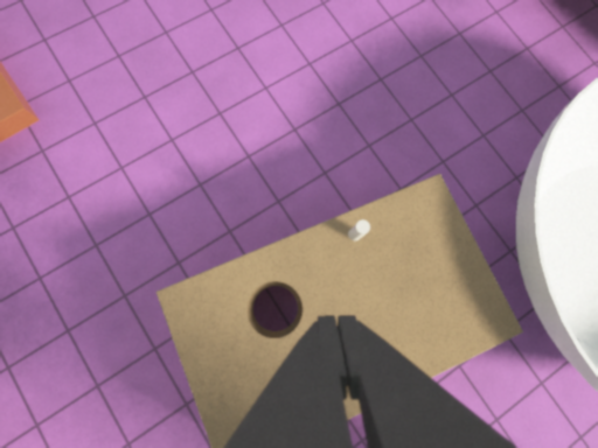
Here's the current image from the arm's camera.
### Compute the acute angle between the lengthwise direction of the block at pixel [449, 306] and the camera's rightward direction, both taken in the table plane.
Approximately 23°.

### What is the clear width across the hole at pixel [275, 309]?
Approximately 3cm.

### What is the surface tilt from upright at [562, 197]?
Approximately 90°.

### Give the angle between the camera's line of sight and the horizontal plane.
Approximately 78°.

